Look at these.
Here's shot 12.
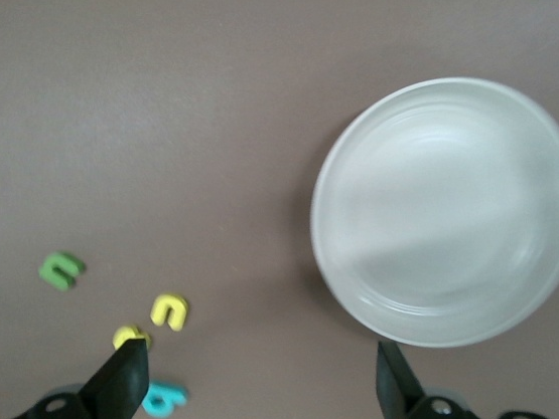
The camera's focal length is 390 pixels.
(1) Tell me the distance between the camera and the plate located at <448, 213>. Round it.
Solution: 30cm.
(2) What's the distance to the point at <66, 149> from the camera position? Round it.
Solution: 29cm.
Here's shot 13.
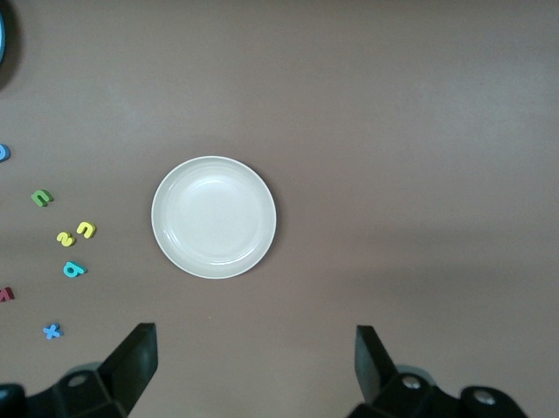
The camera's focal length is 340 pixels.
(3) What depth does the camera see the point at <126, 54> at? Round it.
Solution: 52cm.
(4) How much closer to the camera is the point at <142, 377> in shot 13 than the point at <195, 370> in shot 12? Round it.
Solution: 18cm.
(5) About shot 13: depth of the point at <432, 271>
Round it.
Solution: 57cm.
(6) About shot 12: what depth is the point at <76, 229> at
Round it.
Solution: 30cm.
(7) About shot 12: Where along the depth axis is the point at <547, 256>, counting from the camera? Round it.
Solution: 29cm.
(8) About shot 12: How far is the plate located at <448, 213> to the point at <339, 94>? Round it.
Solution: 12cm.
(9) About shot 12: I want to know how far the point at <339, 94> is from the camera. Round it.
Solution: 29cm.
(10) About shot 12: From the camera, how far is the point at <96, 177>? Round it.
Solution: 30cm.
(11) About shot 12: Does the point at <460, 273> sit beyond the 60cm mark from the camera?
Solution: No.
